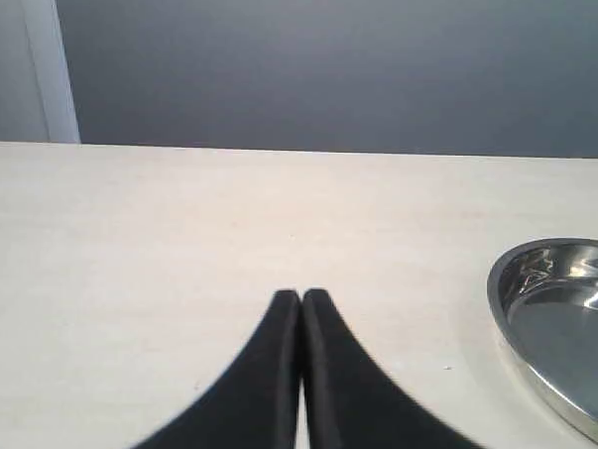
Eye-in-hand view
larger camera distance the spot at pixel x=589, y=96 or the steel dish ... spot at pixel x=589, y=96
